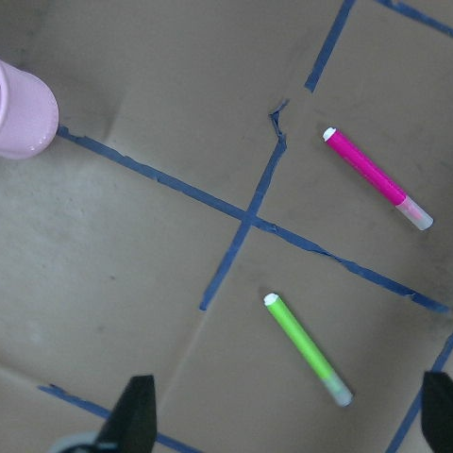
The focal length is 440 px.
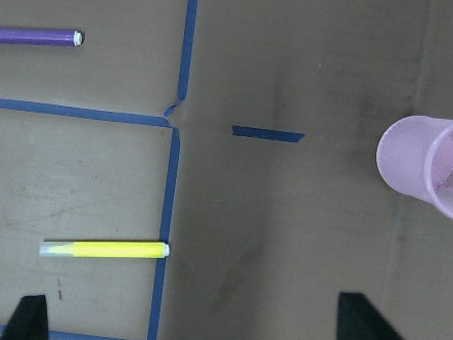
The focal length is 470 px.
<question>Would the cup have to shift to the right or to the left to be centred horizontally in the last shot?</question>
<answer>Left</answer>
